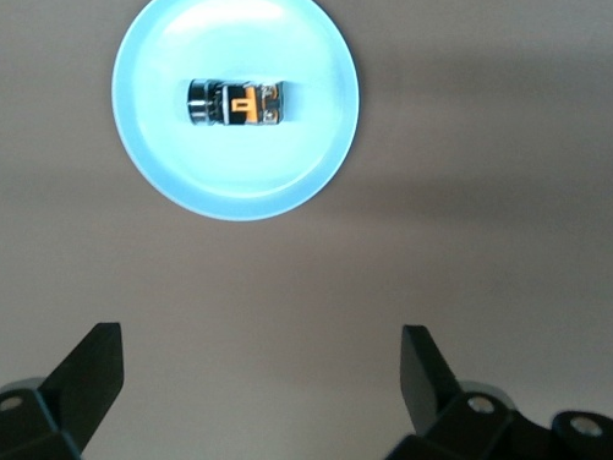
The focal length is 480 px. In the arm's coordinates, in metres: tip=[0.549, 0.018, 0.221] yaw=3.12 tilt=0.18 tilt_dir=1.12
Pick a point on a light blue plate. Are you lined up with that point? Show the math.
Light blue plate: pixel (229, 25)
Where the gripper would land: (299, 181)
Error right in the picture: about -0.050 m
Error up in the picture: about 0.119 m
Picture right, in the arm's axes = (cos(yaw), sin(yaw)) = (cos(3.12), sin(3.12)) = (-1.000, 0.022)
Picture up, in the arm's axes = (-sin(yaw), cos(yaw)) = (-0.022, -1.000)
Move = error right * picture right + error up * picture up = -0.050 * (-1.000, 0.022) + 0.119 * (-0.022, -1.000) = (0.047, -0.120) m
New position = tip + move = (0.549, 0.018) + (0.047, -0.120) = (0.596, -0.102) m
Length of the move = sqrt(0.047^2 + (-0.120)^2) = 0.129 m
Lined up (within 0.02 m)? 0.129 >= 0.02, so no
